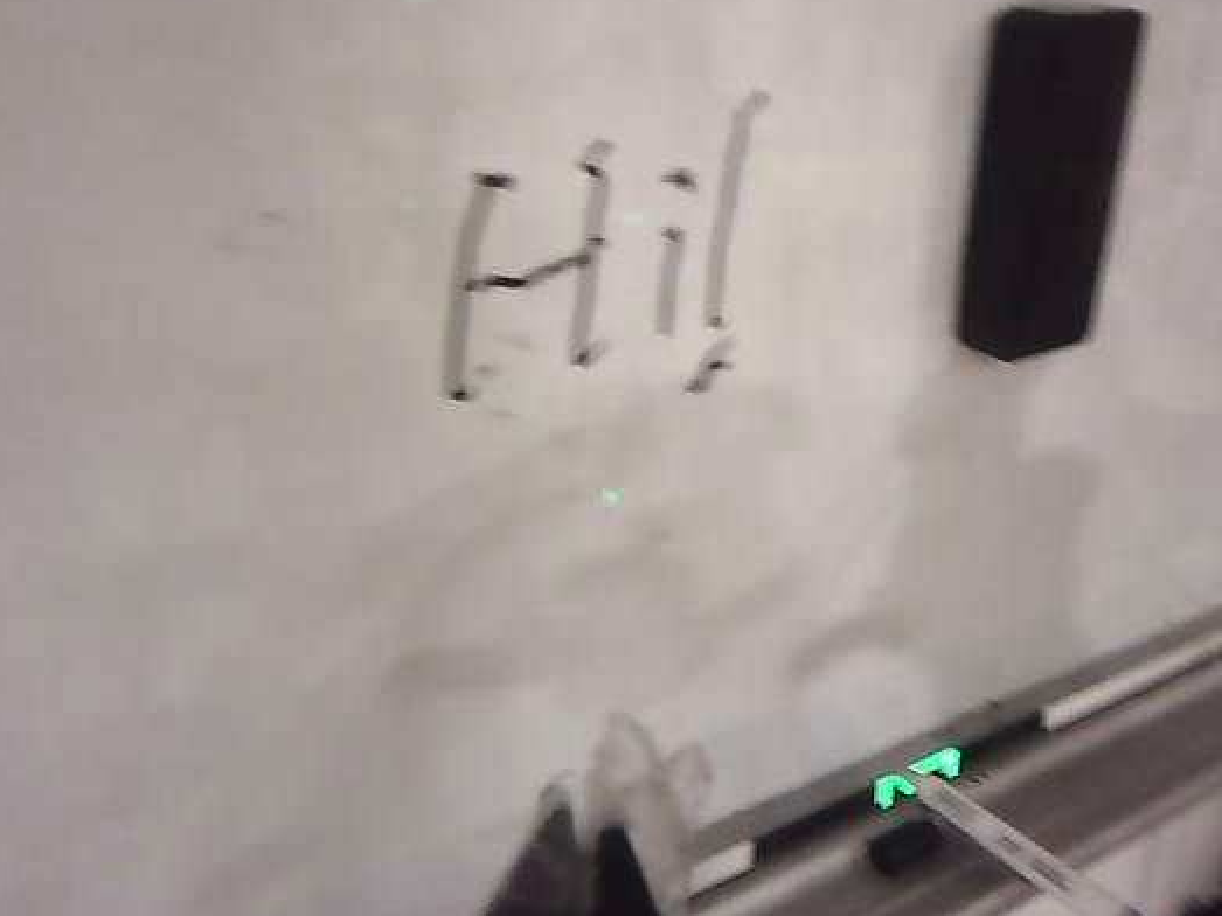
<question>Check which of the whiteboard and the black eraser @ (1059, 85) is farther from the camera.</question>
<answer>Checking the whiteboard against the black eraser @ (1059, 85), the farther from the camera turns out to be the black eraser.</answer>
<question>Determine the length of the black eraser @ (1059, 85). Round it.</question>
<answer>Based on the photo, the length of the black eraser @ (1059, 85) is estimated at 12 cm.</answer>
<question>Width across the black eraser @ (1059, 85), please. Round it.</question>
<answer>For the black eraser @ (1059, 85), the width is 5 cm.</answer>
<question>Distance of the whiteboard @ (279, 613) relative to the black eraser @ (1059, 85)? Round it.</question>
<answer>The black eraser @ (1059, 85) and the whiteboard @ (279, 613) are 30 cm apart.</answer>
